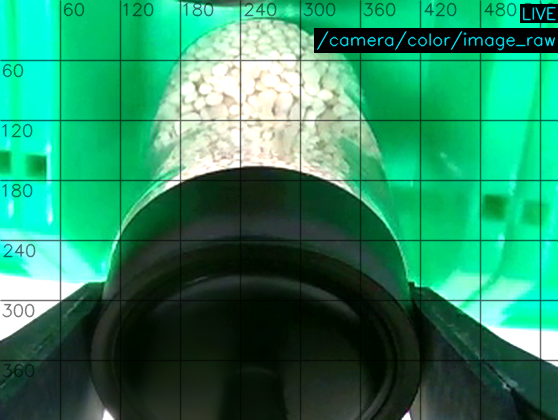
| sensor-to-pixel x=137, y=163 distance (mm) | 237 |
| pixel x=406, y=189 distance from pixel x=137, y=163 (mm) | 94 |
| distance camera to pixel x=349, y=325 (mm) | 118 |
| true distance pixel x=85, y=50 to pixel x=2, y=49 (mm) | 24 |
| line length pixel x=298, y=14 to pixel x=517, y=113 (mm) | 92 |
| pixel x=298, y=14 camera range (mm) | 222 |
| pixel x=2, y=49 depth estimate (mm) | 156 |
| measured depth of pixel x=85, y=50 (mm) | 175 |
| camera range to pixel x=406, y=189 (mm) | 238 |
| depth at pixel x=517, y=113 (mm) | 155 |
